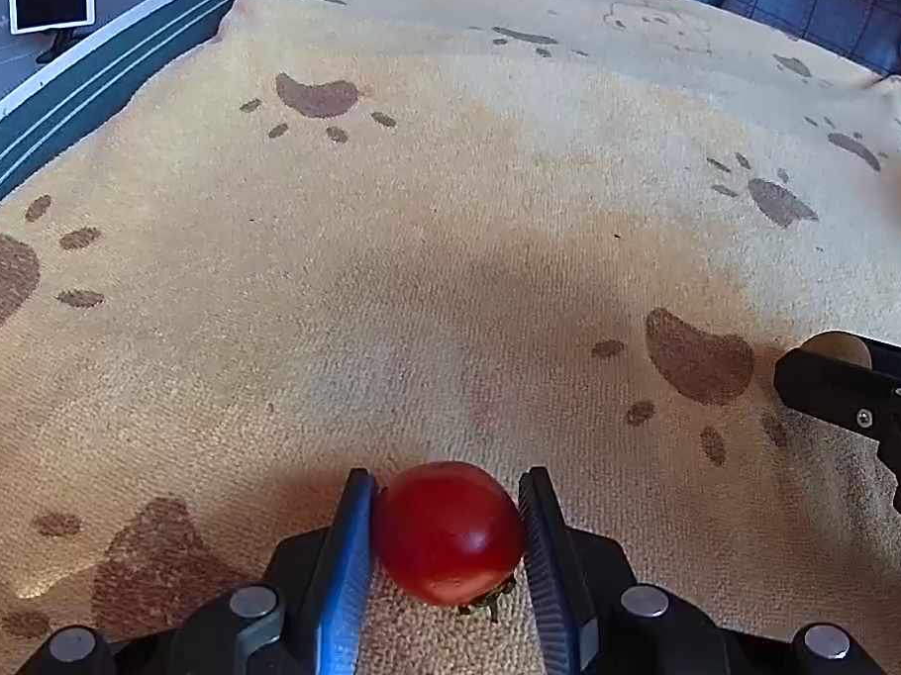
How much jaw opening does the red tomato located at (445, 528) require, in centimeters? Looks like 2.7cm.
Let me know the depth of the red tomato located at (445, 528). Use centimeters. I'd say 10.6cm.
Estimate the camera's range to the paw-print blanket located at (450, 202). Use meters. Approximately 0.226m.
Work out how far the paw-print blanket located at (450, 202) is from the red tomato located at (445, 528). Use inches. My estimate is 5.8in.
